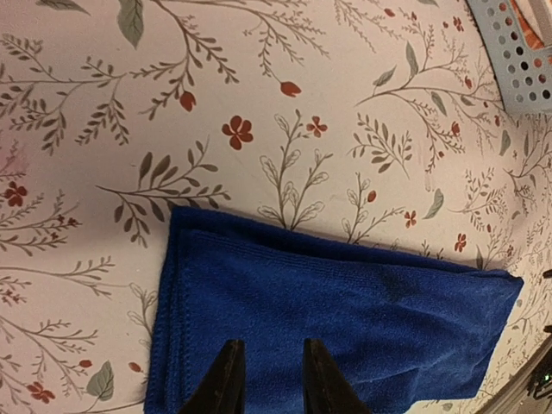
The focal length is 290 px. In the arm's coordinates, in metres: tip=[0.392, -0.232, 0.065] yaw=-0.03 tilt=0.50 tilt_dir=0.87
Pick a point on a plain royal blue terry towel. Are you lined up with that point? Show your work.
Plain royal blue terry towel: at (410, 325)
Spot straight below the gripper: (238, 294)
Gap right in the picture ≈ 0.120 m
Gap up in the picture ≈ -0.040 m
Picture right, in the arm's axes = (cos(yaw), sin(yaw)) = (cos(-0.03), sin(-0.03)) = (1.000, -0.030)
Picture up, in the arm's axes = (-sin(yaw), cos(yaw)) = (0.030, 1.000)
Move = gap right × picture right + gap up × picture up = 0.120 × (1.000, -0.030) + (-0.040) × (0.030, 1.000) = (0.119, -0.044) m
Target = tip + move = (0.392, -0.232) + (0.119, -0.044) = (0.511, -0.276) m
Distance to move = √(0.119² + (-0.044)²) = 0.127 m
Lined up (within 0.02 m)? 0.127 ≥ 0.02, so no
